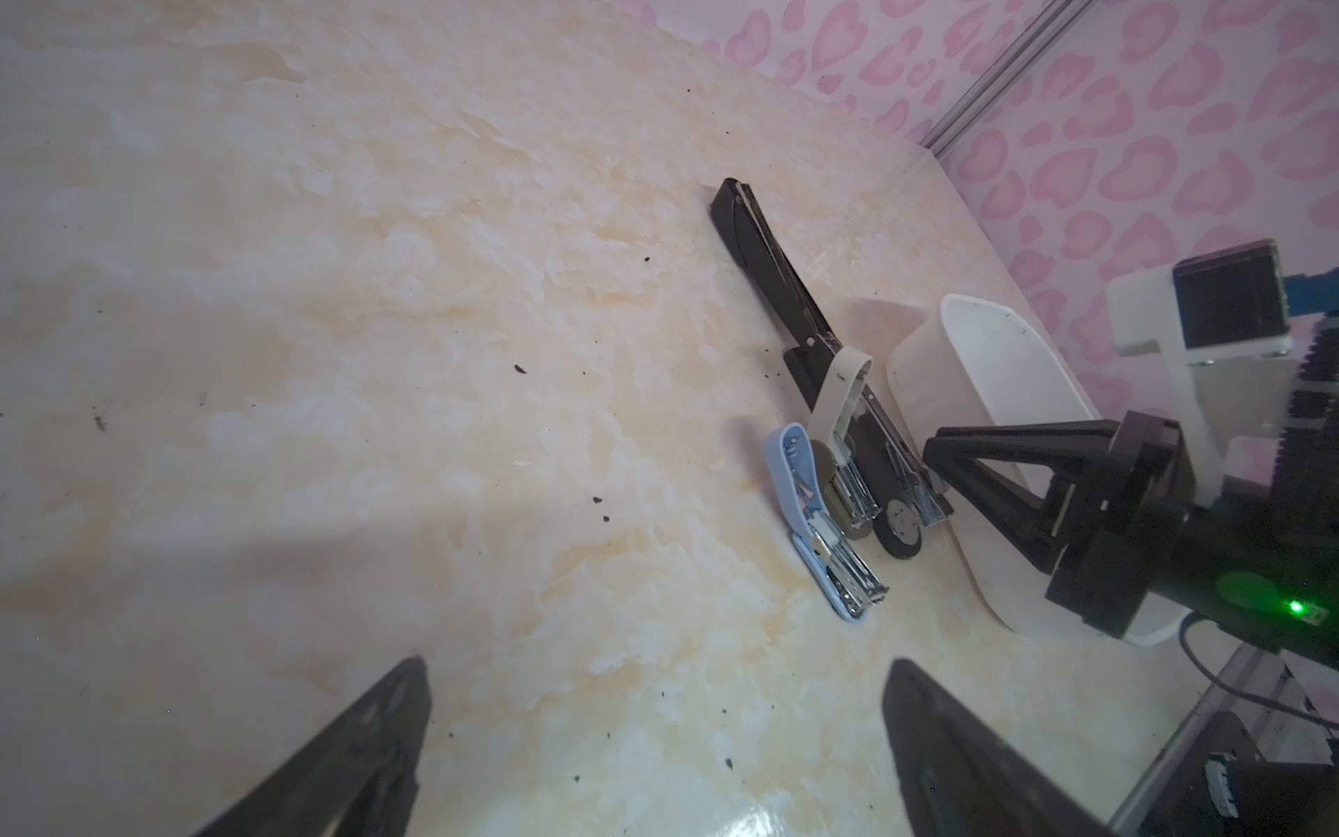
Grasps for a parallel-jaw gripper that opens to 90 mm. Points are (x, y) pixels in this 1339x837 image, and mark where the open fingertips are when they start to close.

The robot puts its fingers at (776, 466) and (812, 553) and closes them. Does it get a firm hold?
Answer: No

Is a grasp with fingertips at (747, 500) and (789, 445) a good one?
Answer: Yes

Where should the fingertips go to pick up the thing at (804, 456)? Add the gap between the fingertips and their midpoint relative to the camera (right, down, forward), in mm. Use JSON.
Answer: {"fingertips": [[803, 597], [854, 537]], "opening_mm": 61, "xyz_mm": [103, 80, 271]}

